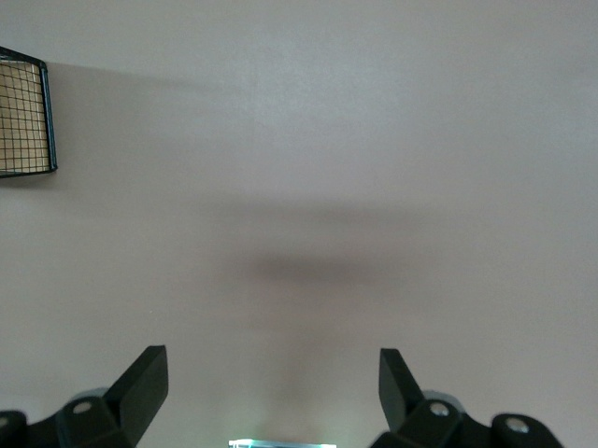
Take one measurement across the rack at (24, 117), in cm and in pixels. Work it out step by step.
Actual size ≈ 16.3 cm
Opposite edges: (28, 56), (28, 175)
Size in the image = 175 − 56 = 119 px
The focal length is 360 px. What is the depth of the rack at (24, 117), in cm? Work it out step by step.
Distance = focal length × actual size ÷ size in the image = 360 × 16.3 ÷ 119 = 49.3 cm
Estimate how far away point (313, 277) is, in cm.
58.2
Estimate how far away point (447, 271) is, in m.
0.58
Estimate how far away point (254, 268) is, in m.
0.58
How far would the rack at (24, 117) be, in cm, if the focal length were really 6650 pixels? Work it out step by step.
Distance = focal length × actual size ÷ size in the image = 6650 × 16.3 ÷ 119 = 910.9 cm
